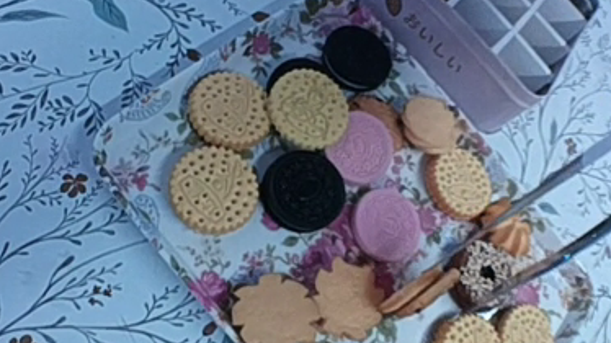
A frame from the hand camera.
If you rescaled a life-size picture of the pink divided box at 495,44 to the real size of the brown cookie at 273,314, would it get smaller?
yes
Would the claim that the pink divided box at 495,44 is smaller than the tan round cookie at 211,180 be incorrect for the real objects?
yes
Drag the tan round cookie at 211,180 horizontally toward the nearest side edge of the frame. Which of its sides is at the front, left or right?
left
